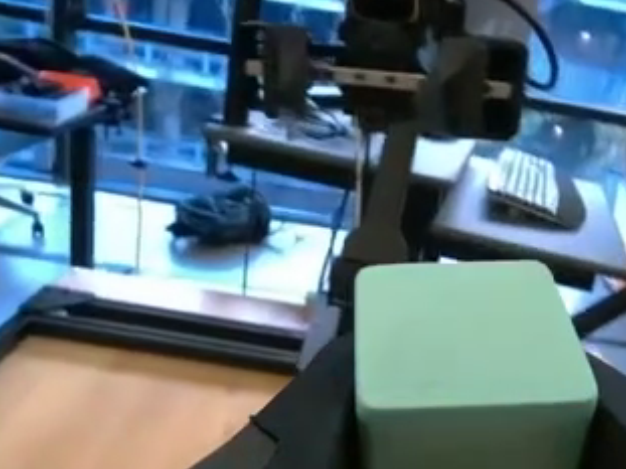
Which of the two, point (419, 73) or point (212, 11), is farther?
point (212, 11)

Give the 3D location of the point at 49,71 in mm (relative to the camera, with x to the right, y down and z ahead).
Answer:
(-844, -526, 2255)

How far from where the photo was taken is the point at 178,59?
3494 millimetres

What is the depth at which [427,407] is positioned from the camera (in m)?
0.078

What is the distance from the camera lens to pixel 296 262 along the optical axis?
10.195ft

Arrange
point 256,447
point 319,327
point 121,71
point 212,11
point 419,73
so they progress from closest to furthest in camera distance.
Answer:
point 256,447 → point 419,73 → point 319,327 → point 121,71 → point 212,11

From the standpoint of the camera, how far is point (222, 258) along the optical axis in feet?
10.044

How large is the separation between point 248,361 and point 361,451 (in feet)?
2.243

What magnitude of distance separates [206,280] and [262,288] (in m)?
0.238

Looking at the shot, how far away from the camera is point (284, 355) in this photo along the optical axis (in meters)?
0.762

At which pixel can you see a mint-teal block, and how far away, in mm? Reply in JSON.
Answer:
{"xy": [470, 387], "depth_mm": 80}

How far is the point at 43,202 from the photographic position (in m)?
3.398

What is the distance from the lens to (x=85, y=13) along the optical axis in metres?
3.492

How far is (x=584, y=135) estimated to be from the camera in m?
3.460

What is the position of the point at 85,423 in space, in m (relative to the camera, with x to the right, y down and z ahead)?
(-0.212, 0.179, 0.636)

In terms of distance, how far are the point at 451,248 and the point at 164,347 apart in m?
0.545

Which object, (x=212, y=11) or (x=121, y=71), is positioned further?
(x=212, y=11)

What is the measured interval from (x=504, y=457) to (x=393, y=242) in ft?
2.152
